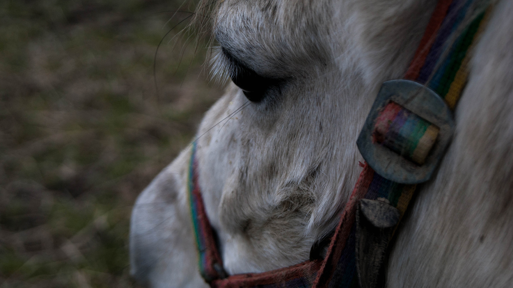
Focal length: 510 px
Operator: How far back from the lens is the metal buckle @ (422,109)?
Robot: 27.9cm
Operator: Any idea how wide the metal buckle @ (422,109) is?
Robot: 4.7cm
